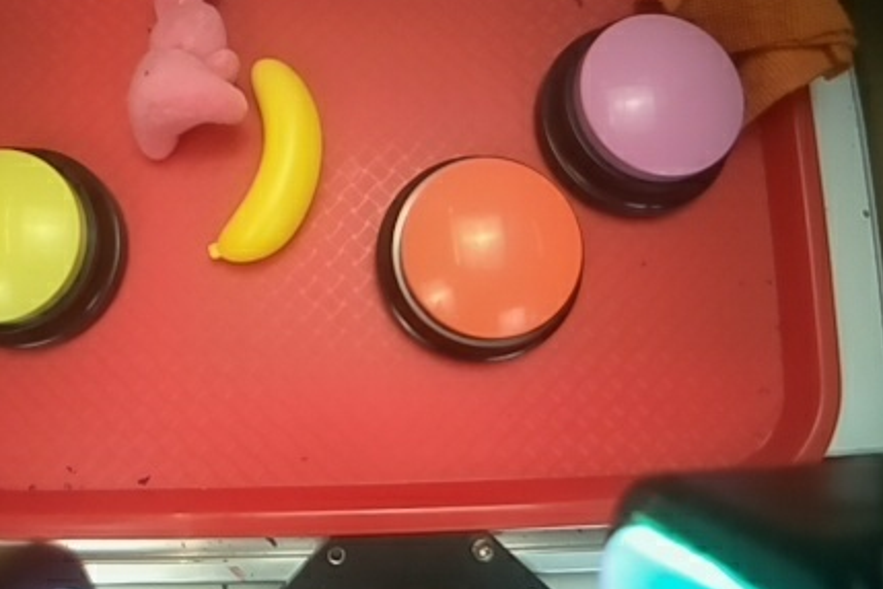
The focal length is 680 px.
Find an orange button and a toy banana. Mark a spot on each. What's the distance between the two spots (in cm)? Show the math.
Orange button: at (480, 250), depth: about 26.2 cm
Toy banana: at (272, 159), depth: about 28.0 cm
Offset in the image plane: about 9.2 cm
Depth offset = 28.0 - 26.2 = 1.8 cm
Total distance = sqrt(offset in the image plane^2 + depth offset^2) = sqrt(9.2^2 + 1.8^2) = 9.4 cm
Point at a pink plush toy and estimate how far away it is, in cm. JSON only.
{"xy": [184, 73], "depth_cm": 26.7}
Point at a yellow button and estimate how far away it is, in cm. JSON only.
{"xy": [15, 241], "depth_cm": 26.2}
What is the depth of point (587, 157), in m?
0.277
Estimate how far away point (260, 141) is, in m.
0.300
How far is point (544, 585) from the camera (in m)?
0.262
